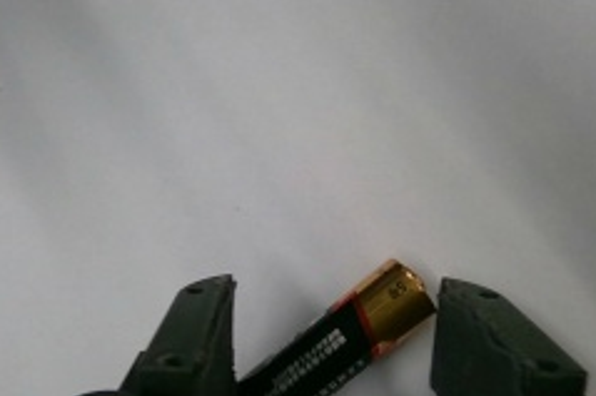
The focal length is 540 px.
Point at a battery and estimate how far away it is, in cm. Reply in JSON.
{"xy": [372, 320], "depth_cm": 10.1}
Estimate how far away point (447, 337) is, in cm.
9.0
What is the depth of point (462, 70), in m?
0.125
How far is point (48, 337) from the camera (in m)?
0.133
